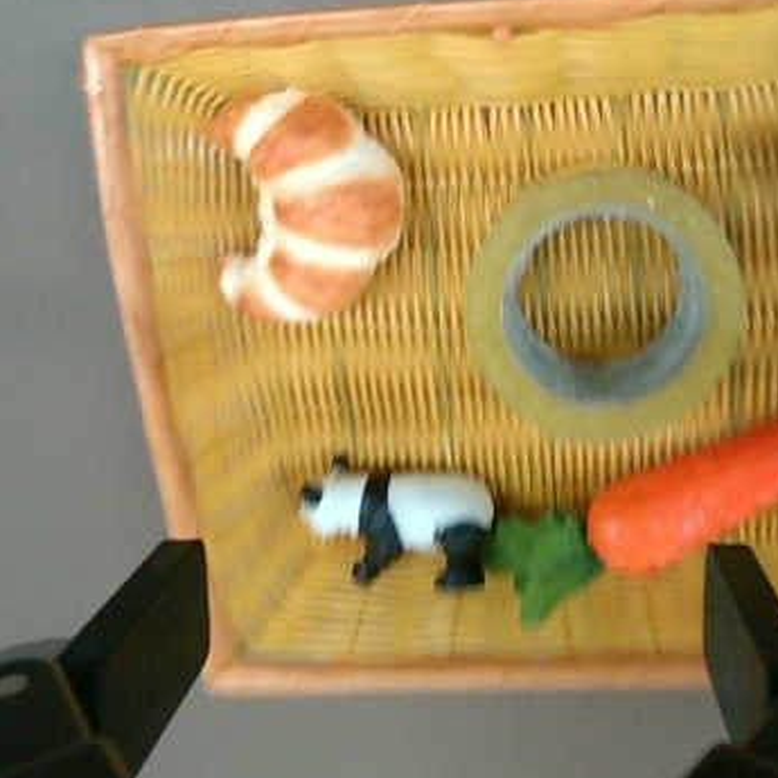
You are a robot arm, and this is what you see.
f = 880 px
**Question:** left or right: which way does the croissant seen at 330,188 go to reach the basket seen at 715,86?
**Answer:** Right.

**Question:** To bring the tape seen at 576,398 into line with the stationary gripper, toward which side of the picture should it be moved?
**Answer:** Left.

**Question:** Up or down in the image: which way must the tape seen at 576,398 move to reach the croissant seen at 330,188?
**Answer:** Up.

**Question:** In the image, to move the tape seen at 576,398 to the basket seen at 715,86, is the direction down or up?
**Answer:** Up.

